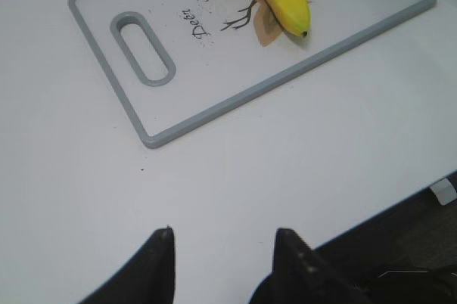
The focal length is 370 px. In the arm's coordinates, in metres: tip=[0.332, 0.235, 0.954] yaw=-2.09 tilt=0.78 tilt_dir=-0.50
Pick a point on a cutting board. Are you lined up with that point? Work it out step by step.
Cutting board: pixel (203, 70)
Going straight down, the gripper lands at: (224, 297)
Error right in the image ≈ -0.022 m
Error up in the image ≈ 0.221 m
Image right, in the arm's axes = (cos(yaw), sin(yaw)) = (cos(-2.09), sin(-2.09)) = (-0.496, -0.868)
Image up, in the arm's axes = (-sin(yaw), cos(yaw)) = (0.868, -0.496)
Move = error right · image right + error up · image up = -0.022 · (-0.496, -0.868) + 0.221 · (0.868, -0.496) = (0.203, -0.091) m
New position = tip + move = (0.332, 0.235) + (0.203, -0.091) = (0.535, 0.144) m
Length of the move = √(0.203² + (-0.091)²) = 0.222 m
Lined up (within 0.02 m)? 0.222 ≥ 0.02, so no
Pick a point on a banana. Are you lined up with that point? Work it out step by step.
Banana: pixel (287, 3)
Going straight down, the gripper lands at: (224, 297)
Error right in the image ≈ 0.064 m
Error up in the image ≈ 0.282 m
Image right, in the arm's axes = (cos(yaw), sin(yaw)) = (cos(-2.09), sin(-2.09)) = (-0.496, -0.868)
Image up, in the arm's axes = (-sin(yaw), cos(yaw)) = (0.868, -0.496)
Move = error right · image right + error up · image up = 0.064 · (-0.496, -0.868) + 0.282 · (0.868, -0.496) = (0.213, -0.195) m
New position = tip + move = (0.332, 0.235) + (0.213, -0.195) = (0.545, 0.040) m
Length of the move = √(0.213² + (-0.195)²) = 0.289 m
Lined up (within 0.02 m)? 0.289 ≥ 0.02, so no
